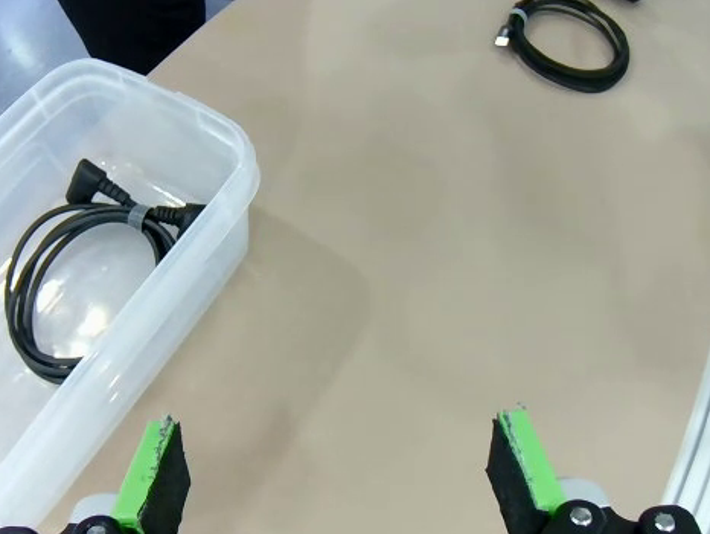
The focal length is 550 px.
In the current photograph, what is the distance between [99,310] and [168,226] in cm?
8.6

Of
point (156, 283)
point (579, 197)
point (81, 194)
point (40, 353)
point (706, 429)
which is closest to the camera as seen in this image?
point (156, 283)

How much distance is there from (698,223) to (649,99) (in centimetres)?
15.9

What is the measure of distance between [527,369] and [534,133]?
23.2cm

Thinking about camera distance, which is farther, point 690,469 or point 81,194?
point 690,469

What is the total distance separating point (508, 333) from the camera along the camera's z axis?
40.4cm

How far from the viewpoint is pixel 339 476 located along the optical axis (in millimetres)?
354

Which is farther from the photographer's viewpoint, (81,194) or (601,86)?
(601,86)

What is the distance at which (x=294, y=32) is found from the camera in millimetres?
556

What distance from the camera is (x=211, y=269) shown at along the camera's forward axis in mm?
364

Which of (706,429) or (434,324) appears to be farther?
(706,429)

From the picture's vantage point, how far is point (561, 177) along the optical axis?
1.553ft

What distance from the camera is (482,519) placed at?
34.1 cm

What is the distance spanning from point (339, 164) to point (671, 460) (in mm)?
367

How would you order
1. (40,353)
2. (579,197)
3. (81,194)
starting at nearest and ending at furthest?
(40,353), (81,194), (579,197)

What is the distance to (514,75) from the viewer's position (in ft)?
1.746

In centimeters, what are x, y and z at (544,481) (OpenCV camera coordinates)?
(4.0, 4.4, 10.4)

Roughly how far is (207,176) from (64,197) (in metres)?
0.148

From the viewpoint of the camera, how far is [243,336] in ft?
1.308

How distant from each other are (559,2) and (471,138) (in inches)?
10.08

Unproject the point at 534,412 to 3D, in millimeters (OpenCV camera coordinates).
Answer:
(130, 105, 376)

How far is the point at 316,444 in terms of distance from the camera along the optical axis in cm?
36.4

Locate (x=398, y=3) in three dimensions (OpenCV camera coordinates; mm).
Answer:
(51, -302, 584)
